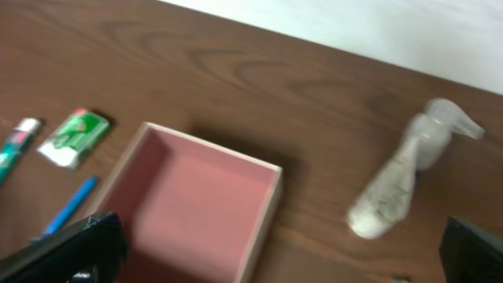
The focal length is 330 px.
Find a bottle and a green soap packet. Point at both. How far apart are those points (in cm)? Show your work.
Bottle: at (380, 206), depth ≈ 31.1 cm
Green soap packet: at (74, 138), depth ≈ 50.4 cm
Gap in the image plane ≈ 41.1 cm
Depth gap = 50.4 − 31.1 = 19.3 cm
Straight-line distance = √(gap in the image plane² + depth gap²) = √(41.1² + 19.3²) = 45.4 cm
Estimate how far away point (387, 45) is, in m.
0.56
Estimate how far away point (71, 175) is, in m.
0.51
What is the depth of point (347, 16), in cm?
53.8
